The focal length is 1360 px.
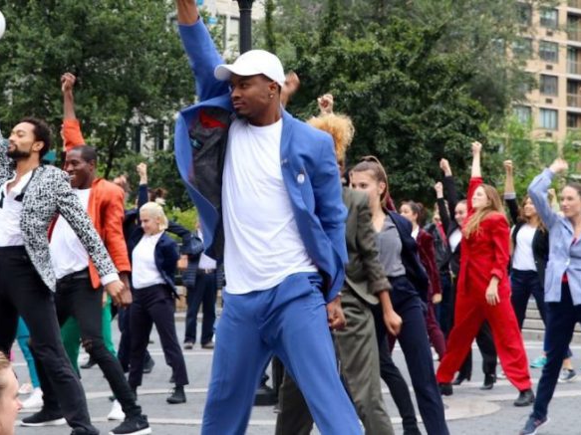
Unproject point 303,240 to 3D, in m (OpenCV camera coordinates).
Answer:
(0.06, 0.10, 6.04)

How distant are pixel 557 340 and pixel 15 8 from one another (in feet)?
109

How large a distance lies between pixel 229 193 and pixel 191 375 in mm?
8185

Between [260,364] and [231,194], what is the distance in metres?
0.77

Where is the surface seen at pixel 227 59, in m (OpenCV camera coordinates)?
(-2.17, -5.47, 46.90)

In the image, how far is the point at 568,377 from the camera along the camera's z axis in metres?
14.2

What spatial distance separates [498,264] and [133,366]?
3.32 metres

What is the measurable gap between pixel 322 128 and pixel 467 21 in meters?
41.0

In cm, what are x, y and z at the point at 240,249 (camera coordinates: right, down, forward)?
(-22, 14, 605)

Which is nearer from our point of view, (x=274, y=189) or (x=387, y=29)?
(x=274, y=189)

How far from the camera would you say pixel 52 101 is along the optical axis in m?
39.9

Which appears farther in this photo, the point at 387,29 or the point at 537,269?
the point at 387,29

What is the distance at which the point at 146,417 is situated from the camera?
9.87 m

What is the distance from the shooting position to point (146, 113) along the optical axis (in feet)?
142

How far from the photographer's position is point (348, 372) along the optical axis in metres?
7.77

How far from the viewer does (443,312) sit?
17.7 m

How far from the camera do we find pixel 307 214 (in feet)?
19.6

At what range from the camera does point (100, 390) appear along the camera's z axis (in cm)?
1238

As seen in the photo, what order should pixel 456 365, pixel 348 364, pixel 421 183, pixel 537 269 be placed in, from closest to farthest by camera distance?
1. pixel 348 364
2. pixel 456 365
3. pixel 537 269
4. pixel 421 183

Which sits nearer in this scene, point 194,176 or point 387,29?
point 194,176

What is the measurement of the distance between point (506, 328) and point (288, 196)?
6203mm

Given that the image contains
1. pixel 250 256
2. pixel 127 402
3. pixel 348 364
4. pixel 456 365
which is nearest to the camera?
pixel 250 256

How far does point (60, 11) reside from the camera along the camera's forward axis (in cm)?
3988
